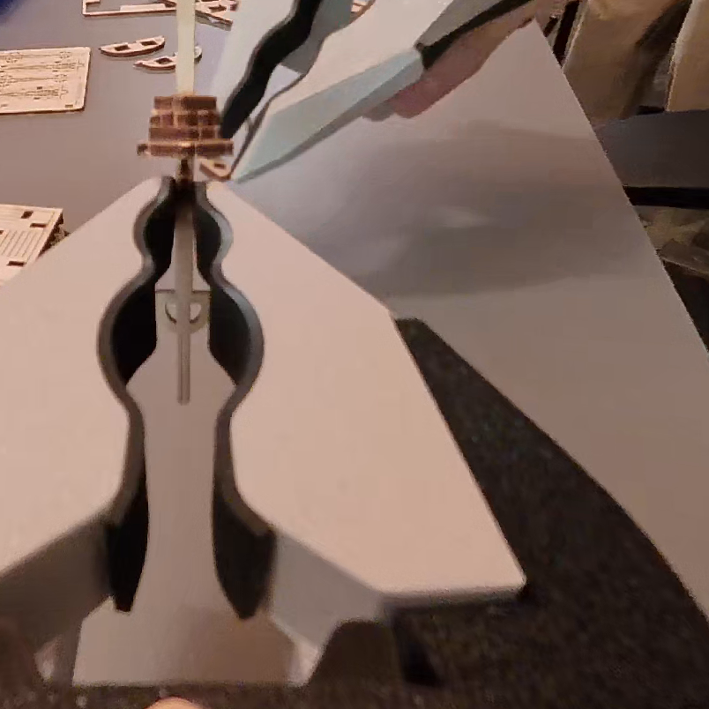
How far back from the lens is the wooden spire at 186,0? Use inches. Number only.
4.8
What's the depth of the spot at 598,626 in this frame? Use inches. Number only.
2.8
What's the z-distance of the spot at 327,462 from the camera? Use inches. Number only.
3.2
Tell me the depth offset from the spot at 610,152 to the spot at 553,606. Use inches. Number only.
-15.2
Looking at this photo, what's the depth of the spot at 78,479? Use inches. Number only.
2.8
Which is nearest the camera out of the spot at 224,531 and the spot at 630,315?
spot at 224,531
